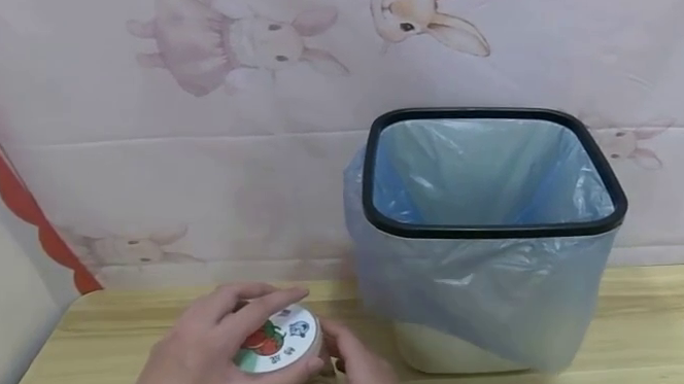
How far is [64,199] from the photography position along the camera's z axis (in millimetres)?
649

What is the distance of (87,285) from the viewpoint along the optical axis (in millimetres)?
740

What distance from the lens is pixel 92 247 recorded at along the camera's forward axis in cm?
69.4

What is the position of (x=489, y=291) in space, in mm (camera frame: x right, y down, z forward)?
(113, 85, 364)

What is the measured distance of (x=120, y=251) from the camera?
69.2 centimetres

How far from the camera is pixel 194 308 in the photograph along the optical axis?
41.6 centimetres

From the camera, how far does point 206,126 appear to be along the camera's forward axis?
0.575 meters

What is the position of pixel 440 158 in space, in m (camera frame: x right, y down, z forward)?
(0.108, -0.040, 0.534)

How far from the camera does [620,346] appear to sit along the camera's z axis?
531mm

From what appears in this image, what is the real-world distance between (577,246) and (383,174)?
20.5 cm

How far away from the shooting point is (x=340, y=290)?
0.686 m

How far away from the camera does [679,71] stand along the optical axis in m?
0.500

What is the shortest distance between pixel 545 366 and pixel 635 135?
342mm

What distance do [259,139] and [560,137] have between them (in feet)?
1.092

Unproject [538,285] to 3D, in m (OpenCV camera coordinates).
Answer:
(0.148, 0.078, 0.351)
